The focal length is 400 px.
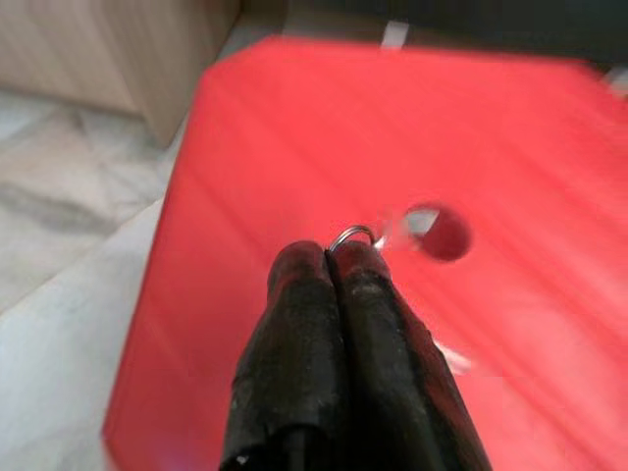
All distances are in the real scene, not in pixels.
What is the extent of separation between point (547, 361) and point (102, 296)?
61.5 centimetres

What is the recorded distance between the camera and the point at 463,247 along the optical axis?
0.570 feet

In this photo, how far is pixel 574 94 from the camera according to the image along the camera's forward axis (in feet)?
0.725

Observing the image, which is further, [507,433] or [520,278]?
[520,278]

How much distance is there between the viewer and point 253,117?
0.206 m

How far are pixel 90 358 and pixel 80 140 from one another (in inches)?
16.25

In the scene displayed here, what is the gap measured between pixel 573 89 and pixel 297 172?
16.8 centimetres

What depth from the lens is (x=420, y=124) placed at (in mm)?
206

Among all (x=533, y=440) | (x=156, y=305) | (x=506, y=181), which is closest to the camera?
(x=533, y=440)

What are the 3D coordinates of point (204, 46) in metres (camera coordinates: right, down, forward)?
(-0.210, -0.360, 0.774)

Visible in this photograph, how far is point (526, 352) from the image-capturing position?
0.151 metres

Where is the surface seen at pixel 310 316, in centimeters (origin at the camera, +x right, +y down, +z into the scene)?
(0.0, 1.3, 6.2)

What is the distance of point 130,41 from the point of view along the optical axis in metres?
0.558

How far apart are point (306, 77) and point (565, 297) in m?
0.168

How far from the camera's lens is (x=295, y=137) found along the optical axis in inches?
7.87

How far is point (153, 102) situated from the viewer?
0.651 meters

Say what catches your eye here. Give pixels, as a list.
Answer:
- silver key ring (350,233)

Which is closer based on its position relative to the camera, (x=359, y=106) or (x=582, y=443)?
(x=582, y=443)
